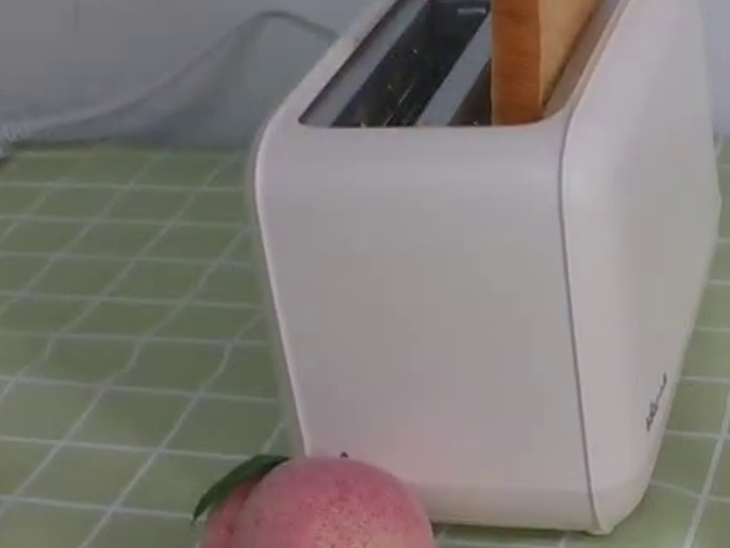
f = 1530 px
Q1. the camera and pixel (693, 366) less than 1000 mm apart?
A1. Yep

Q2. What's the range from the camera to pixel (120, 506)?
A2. Approximately 646 mm.

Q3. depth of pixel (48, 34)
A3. It's roughly 972 mm from the lens.

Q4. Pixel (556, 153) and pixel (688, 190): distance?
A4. Just about 152 mm.

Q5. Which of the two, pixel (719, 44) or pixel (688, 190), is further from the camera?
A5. It would be pixel (719, 44).

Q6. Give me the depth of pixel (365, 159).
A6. Somewhere near 505 mm.

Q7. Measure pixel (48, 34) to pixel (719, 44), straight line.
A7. That's roughly 415 mm.

